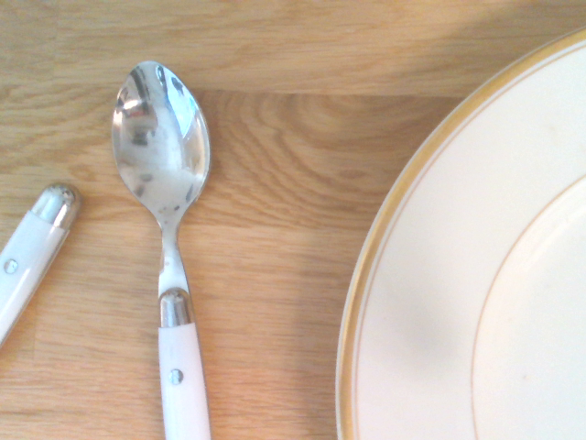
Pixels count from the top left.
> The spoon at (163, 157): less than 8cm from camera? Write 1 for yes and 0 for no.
0
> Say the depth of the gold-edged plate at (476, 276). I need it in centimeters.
18.2cm
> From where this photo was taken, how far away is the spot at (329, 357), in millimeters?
198mm
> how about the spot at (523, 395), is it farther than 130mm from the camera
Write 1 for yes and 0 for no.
1
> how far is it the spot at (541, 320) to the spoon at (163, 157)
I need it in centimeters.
14.0cm
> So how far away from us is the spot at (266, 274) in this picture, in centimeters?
20.1cm
